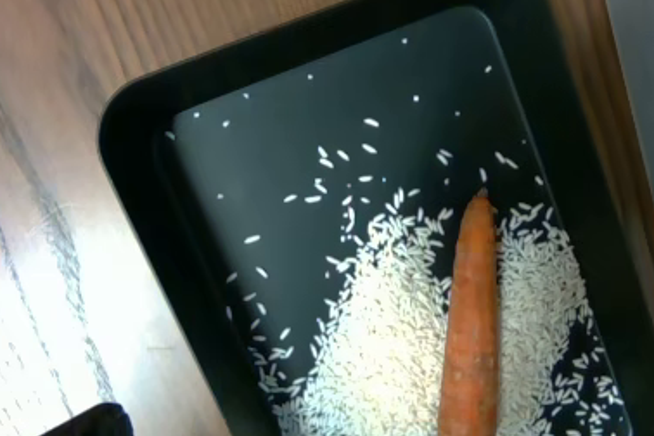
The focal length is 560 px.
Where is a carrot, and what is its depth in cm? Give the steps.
Pixel: (471, 353)
Edges: (448, 330), (498, 334)
Apparent size = √((498 − 448)² + (334 − 330)²) = 50 px
Real size ≈ 2.3 cm
Distance = focal length × real size ÷ apparent size = 560 × 2.3 ÷ 50 = 25.8 cm
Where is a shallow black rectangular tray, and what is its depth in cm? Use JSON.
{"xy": [468, 7], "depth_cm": 26.1}
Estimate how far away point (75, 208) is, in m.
0.25
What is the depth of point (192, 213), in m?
0.26
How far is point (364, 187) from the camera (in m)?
0.26
